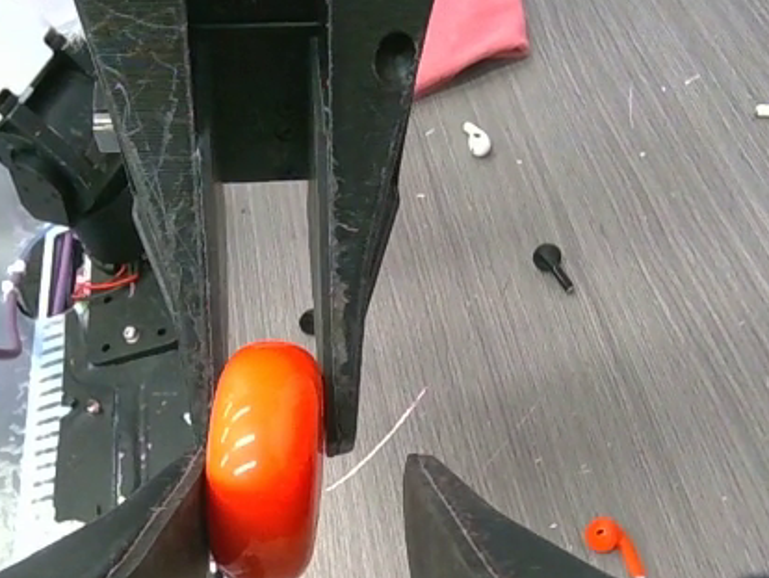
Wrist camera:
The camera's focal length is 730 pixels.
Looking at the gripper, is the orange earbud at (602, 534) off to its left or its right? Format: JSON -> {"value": "right"}
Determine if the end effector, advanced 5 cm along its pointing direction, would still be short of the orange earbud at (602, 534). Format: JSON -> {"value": true}
